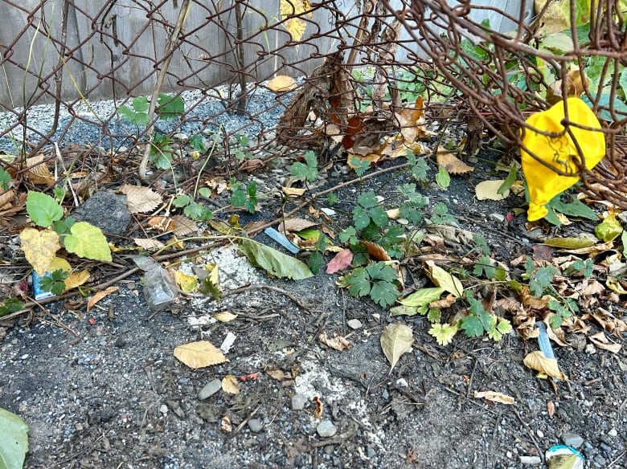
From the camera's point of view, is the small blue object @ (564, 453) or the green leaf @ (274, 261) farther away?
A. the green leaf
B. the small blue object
A
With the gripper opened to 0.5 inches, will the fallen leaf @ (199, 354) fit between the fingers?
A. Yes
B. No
B
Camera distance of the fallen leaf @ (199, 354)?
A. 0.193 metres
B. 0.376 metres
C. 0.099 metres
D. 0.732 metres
D
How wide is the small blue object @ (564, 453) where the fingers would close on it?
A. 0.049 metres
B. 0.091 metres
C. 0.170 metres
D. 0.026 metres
D
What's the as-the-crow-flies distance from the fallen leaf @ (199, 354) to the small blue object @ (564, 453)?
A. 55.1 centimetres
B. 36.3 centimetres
B
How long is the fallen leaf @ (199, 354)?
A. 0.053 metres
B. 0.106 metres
A
